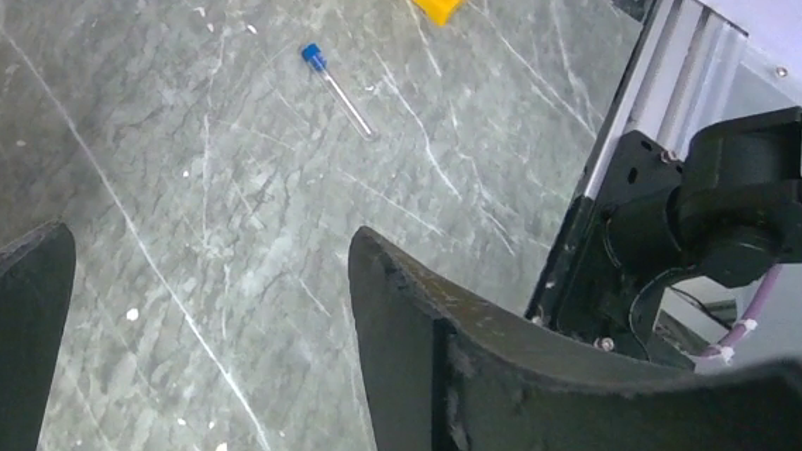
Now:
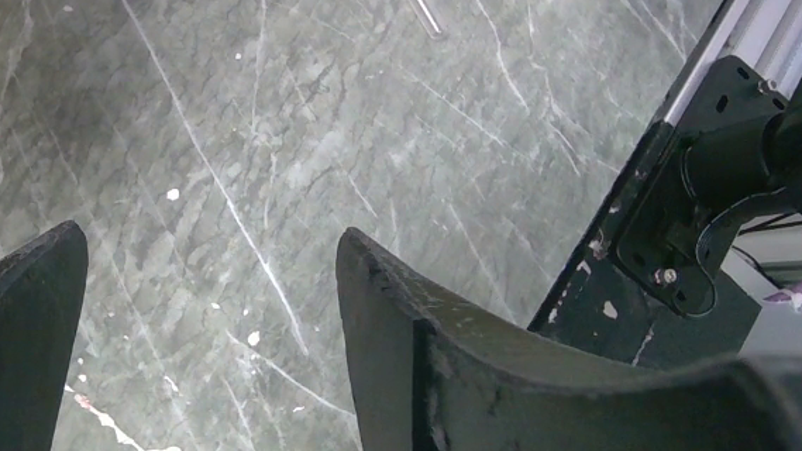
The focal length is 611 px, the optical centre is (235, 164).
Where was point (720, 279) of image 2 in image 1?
[653, 343]
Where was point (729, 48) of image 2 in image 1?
[632, 123]
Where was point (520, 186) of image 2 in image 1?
[461, 272]
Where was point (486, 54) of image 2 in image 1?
[417, 149]
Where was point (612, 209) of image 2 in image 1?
[548, 284]
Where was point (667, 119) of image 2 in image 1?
[586, 193]
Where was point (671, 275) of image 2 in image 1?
[609, 343]
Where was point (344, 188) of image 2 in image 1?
[296, 291]
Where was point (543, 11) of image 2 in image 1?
[463, 105]
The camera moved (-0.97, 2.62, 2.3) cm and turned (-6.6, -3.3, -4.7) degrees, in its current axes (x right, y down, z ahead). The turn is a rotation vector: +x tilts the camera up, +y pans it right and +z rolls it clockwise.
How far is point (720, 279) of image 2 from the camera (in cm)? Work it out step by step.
In image 1: (653, 343)
Lens distortion: too large to triangulate
Depth ≈ 40.9 cm
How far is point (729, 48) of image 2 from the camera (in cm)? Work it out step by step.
In image 1: (632, 123)
Lens distortion: too large to triangulate
Depth ≈ 46.3 cm
